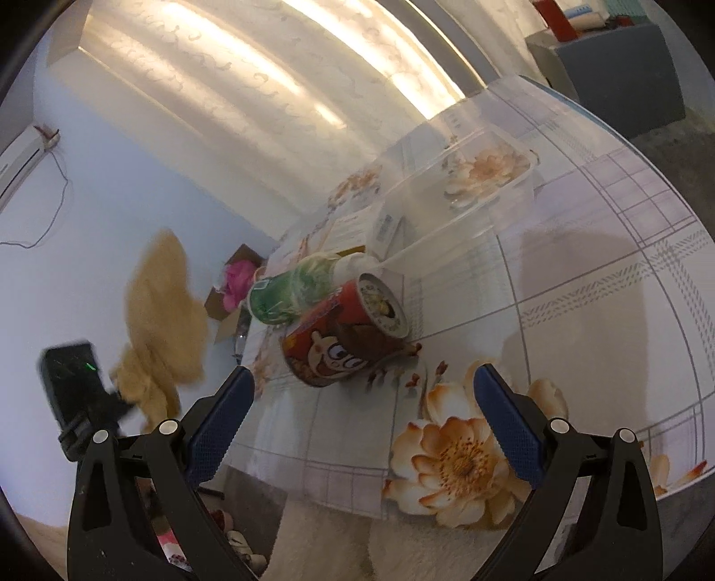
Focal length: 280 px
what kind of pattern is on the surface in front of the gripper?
it's a pale surface with flowers and a grid of lines printed on it.
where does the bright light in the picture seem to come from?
it's coming through the patterned curtains at the top.
what is distance between the surface at (143, 238) and the green-labelled plastic bottle located at (295, 289)
I need it in cm. Format: JSON
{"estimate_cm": 190.3}
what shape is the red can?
it's a cylinder.
What's the range from the camera to the spot located at (384, 227), in cm? Format: JSON
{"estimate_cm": 31.8}
Tell me how far into the scene the red snack can located at (345, 339) sits, measured from the camera. I need it in cm. Format: JSON
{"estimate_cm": 20.0}
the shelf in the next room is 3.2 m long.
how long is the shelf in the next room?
the shelf in the next room is 3.2 m long.
